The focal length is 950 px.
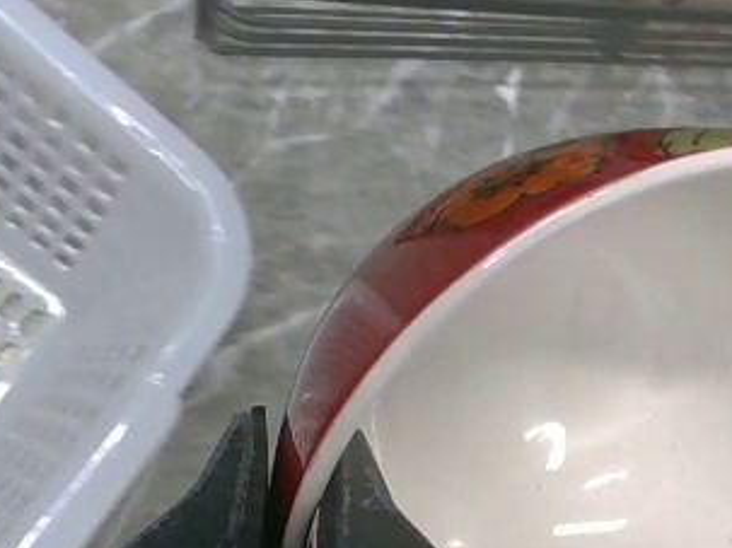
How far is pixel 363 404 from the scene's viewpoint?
0.107m

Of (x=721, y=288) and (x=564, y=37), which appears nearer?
(x=721, y=288)

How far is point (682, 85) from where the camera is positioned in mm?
485

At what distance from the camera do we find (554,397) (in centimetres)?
18.1

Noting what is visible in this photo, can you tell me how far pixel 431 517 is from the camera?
17.4 centimetres

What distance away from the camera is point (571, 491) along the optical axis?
0.597 feet

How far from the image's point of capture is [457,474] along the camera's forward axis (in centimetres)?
17.6

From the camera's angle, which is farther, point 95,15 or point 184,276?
point 95,15

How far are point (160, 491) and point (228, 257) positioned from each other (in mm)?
125

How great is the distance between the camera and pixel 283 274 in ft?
1.267

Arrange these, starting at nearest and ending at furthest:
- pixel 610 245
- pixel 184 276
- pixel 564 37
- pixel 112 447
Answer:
pixel 610 245, pixel 112 447, pixel 184 276, pixel 564 37

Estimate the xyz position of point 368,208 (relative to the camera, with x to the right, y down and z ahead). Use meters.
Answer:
(0.001, -0.027, 0.406)

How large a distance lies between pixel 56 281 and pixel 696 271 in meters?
0.243

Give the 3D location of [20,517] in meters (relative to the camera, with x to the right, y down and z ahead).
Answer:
(-0.090, 0.064, 0.241)

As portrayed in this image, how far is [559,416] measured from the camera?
0.182 metres

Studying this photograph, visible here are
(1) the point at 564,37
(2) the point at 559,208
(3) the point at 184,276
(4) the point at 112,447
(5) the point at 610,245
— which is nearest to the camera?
(2) the point at 559,208

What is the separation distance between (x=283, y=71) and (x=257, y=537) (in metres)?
0.329

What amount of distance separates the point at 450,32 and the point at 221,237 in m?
0.213

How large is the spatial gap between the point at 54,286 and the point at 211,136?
3.56 inches

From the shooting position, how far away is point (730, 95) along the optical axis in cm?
49.6

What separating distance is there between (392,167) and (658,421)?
249mm

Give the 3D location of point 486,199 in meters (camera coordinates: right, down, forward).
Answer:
(0.015, -0.009, 0.121)

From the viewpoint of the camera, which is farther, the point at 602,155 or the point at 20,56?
the point at 20,56
